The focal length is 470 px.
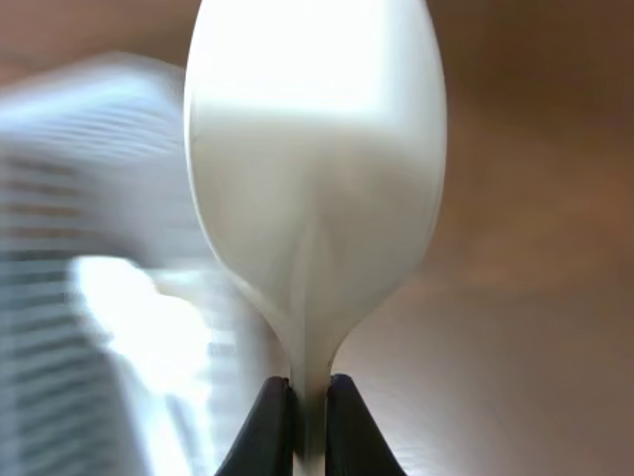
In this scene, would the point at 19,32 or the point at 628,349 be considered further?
the point at 19,32

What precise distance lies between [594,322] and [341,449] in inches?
8.73

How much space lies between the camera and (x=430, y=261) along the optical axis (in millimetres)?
260

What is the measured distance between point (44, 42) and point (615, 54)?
361mm

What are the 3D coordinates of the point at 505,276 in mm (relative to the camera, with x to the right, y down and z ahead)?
(99, 20, 251)

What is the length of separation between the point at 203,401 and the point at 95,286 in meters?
0.105

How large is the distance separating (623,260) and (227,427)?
0.238 m

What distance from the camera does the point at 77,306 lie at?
0.306 m

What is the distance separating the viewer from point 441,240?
260mm

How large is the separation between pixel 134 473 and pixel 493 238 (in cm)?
27.1

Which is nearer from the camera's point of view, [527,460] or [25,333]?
[527,460]

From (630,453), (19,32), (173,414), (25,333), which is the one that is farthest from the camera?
(19,32)

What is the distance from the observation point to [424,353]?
0.855 feet

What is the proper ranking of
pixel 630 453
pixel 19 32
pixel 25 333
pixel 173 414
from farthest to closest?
pixel 19 32 > pixel 173 414 > pixel 25 333 > pixel 630 453

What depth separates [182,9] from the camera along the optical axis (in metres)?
0.303

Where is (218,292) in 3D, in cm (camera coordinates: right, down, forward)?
(-6.1, 3.4, 29.0)

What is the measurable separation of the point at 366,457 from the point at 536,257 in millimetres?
215

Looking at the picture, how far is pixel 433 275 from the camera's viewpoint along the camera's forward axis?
26.0 centimetres

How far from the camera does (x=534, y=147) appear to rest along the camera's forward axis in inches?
9.79

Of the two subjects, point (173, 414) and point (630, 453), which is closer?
point (630, 453)

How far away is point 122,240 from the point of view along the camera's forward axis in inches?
12.20

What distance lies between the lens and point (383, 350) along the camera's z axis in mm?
266

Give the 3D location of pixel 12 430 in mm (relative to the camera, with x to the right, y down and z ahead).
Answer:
(-166, 105, 248)
